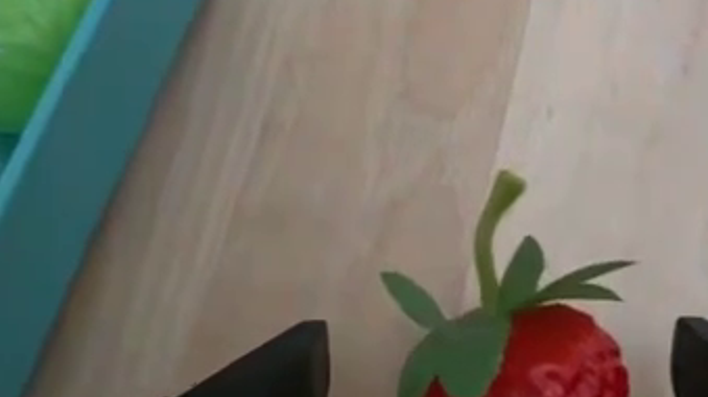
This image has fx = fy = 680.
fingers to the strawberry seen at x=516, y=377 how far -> Approx. 16 millimetres.
